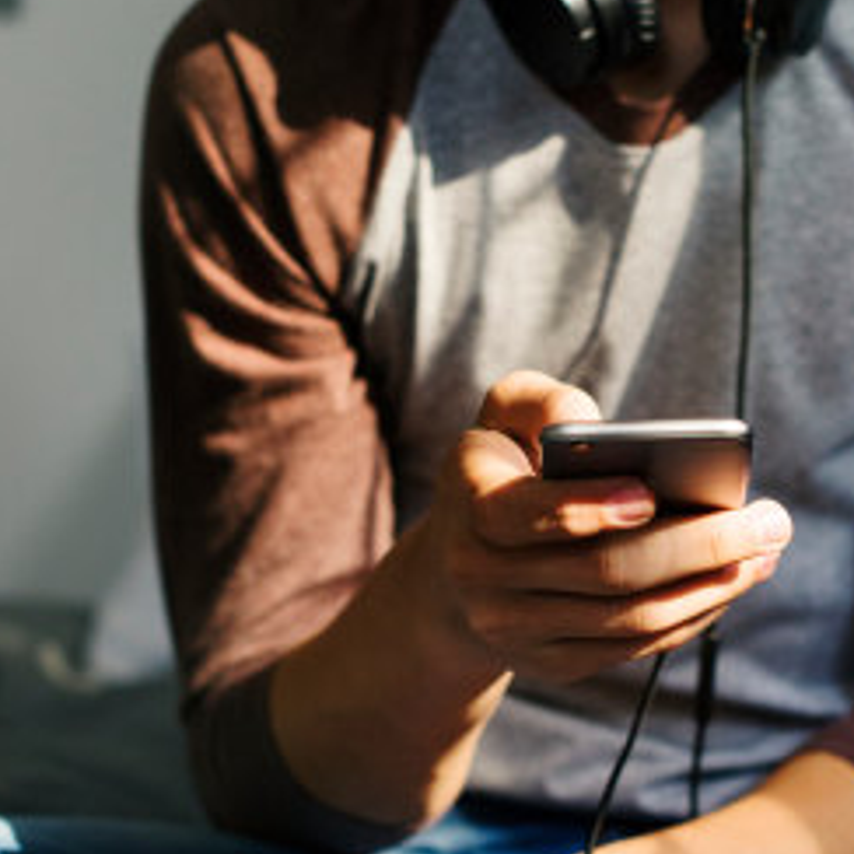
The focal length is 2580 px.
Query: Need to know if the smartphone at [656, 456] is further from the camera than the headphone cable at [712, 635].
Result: no
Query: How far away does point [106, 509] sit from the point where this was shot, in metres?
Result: 2.049 m from the camera.
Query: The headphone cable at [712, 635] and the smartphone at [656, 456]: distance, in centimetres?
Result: Around 25.3 cm.
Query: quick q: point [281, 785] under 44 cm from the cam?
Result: no
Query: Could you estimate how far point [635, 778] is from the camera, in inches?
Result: That's 45.5 in.
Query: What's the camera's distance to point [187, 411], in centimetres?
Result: Around 114.3 cm.
